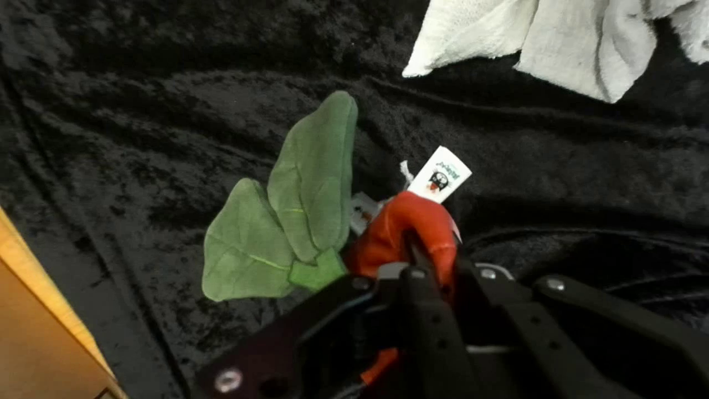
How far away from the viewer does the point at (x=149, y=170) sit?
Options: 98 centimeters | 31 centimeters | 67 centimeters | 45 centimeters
31 centimeters
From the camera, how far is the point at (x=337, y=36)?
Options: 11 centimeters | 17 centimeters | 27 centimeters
27 centimeters
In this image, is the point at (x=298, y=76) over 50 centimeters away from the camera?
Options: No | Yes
No
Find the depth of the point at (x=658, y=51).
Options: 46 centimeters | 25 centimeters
25 centimeters
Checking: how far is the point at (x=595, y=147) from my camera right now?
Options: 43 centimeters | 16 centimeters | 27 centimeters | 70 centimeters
27 centimeters
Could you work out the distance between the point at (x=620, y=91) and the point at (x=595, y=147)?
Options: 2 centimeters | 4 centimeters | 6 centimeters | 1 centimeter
4 centimeters
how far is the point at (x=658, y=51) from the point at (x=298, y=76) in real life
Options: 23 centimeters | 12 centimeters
23 centimeters
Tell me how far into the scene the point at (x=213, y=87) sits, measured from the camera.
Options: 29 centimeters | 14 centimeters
29 centimeters
